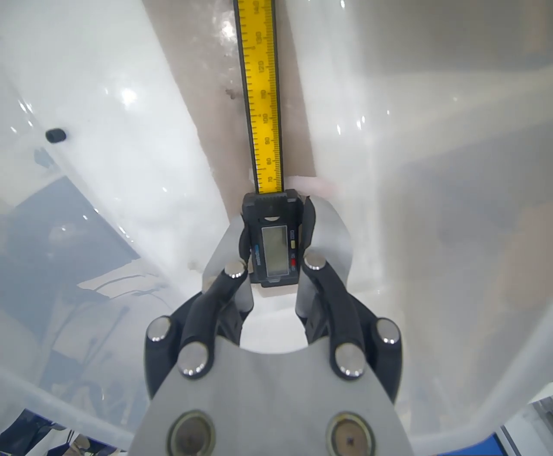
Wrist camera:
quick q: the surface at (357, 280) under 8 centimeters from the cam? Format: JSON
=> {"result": false}
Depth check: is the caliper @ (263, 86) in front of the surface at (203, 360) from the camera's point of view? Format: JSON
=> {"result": false}
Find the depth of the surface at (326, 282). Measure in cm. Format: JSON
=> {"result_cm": 7.9}
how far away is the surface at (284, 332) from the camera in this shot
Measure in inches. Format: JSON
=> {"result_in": 8.1}
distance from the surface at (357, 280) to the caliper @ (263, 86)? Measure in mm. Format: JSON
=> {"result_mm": 148}
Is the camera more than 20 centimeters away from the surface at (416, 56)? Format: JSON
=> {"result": false}
